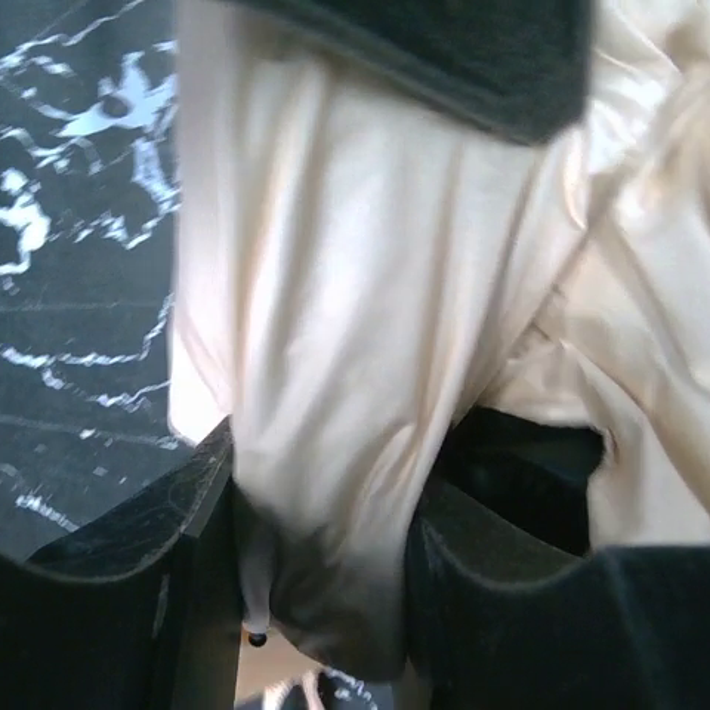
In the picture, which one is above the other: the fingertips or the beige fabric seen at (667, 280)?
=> The beige fabric seen at (667, 280) appears above the fingertips in the picture.
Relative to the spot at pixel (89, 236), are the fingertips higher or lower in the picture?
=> The fingertips are lower in the picture.
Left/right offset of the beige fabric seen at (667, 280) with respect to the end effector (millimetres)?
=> Maybe 70 mm right.
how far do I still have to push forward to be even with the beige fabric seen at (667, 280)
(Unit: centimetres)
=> 0.9 cm forward.
